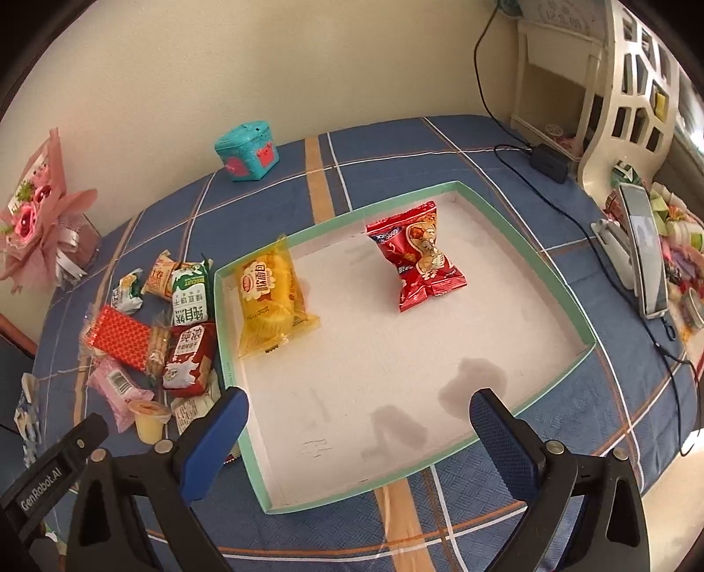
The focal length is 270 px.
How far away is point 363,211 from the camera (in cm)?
26.8

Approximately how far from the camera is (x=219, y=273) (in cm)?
25.1

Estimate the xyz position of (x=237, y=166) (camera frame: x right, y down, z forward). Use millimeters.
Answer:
(-193, -230, 363)

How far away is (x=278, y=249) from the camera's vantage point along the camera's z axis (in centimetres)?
23.9

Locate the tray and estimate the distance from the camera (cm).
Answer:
[568, 304], 18.6 cm

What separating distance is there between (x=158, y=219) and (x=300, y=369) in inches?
17.12

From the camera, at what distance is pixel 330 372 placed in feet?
0.698

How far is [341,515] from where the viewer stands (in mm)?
154

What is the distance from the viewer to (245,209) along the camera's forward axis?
34.0 cm

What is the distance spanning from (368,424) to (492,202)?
0.290 m

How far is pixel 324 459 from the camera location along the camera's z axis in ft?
0.586

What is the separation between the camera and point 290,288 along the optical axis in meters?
0.224

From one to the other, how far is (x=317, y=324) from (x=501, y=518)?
225 millimetres

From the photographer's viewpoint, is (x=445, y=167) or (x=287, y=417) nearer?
(x=287, y=417)

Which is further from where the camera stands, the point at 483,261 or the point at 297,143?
the point at 297,143

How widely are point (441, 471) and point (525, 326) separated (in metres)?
0.141

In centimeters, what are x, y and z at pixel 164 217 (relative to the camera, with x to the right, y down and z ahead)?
(-35.6, -17.0, 38.7)

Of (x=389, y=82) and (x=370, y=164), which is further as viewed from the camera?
(x=389, y=82)
